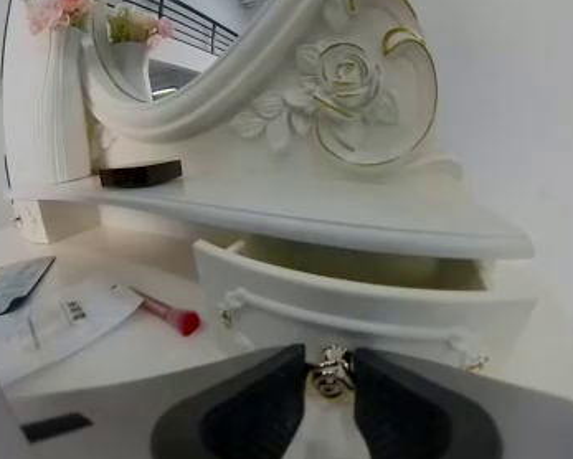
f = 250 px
### Could you work out the distance between the spot at 167,314 and the surface at 502,251?
22.5 cm.

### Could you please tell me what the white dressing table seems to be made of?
It seems to be made of painted wood.

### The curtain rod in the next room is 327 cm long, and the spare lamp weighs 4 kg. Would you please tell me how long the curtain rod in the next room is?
The curtain rod in the next room is 327 cm long.

### In three-dimensional space, how far apart are the surface at 151,218 and the surface at 126,123?
14.0 cm.

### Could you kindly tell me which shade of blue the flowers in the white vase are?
The flowers aren't blue; they are pink.

### The spot at 167,314 or the surface at 483,350: which one is farther away from the camera?
The spot at 167,314.

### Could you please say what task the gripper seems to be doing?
Opening or closing a drawer.

